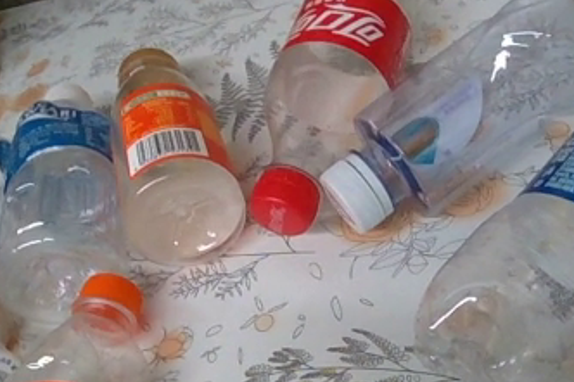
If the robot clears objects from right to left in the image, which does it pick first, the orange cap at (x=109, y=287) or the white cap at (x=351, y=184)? The white cap.
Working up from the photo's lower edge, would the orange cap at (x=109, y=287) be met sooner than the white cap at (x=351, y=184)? Yes.
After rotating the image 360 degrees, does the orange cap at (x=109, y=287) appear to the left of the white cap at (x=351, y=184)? Yes.
